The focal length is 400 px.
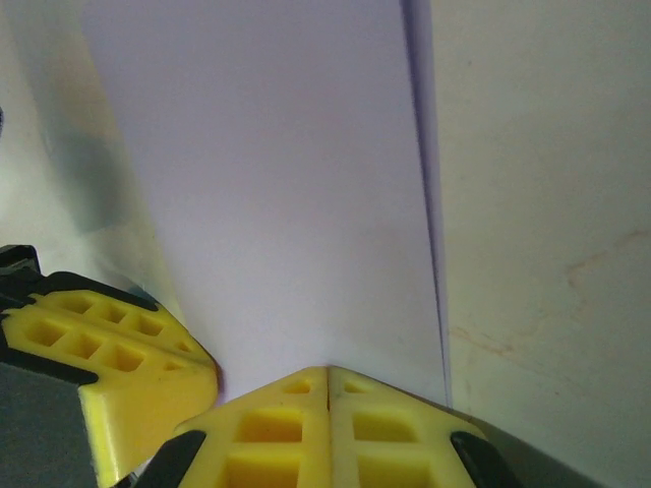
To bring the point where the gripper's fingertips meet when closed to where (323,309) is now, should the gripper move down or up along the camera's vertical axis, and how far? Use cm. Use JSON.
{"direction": "up", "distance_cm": 1.9}

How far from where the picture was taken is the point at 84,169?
0.520ft

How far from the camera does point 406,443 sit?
0.061 meters

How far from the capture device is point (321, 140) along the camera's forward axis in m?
0.072

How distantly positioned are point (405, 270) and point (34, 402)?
0.104 metres

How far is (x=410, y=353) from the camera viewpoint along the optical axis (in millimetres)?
75

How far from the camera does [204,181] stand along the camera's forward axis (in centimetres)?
10.2

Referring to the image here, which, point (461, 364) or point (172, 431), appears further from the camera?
point (172, 431)

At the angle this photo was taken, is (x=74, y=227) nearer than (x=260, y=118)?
No

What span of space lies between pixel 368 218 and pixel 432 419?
3.6 centimetres

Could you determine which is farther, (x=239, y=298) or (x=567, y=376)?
(x=239, y=298)

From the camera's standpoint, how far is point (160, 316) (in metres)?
0.146

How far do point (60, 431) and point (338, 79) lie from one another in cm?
11.6

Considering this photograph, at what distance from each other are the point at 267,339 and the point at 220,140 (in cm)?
5.3

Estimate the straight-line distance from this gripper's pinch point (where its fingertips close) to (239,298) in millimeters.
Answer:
35

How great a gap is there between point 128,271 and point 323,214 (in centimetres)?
11.9

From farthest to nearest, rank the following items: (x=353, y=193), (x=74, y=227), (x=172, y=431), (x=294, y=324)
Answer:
(x=74, y=227), (x=172, y=431), (x=294, y=324), (x=353, y=193)

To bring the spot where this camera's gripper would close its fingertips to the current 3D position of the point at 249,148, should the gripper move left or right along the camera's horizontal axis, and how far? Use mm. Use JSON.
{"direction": "left", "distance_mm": 17}

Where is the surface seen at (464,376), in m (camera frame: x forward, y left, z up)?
(0.068, -0.024, -0.023)

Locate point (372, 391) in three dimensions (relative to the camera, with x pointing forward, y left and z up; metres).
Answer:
(0.078, -0.010, -0.029)

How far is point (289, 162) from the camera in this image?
0.260 ft

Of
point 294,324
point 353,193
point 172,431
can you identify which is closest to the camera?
point 353,193

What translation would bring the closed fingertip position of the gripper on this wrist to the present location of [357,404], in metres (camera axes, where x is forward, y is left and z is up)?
(-0.022, -0.005, 0.005)

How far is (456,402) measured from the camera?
7.1 centimetres

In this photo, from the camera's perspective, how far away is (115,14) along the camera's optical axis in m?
0.105

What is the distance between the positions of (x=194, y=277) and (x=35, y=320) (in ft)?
0.160

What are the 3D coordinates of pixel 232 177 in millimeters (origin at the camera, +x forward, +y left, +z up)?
(94, 21, 16)
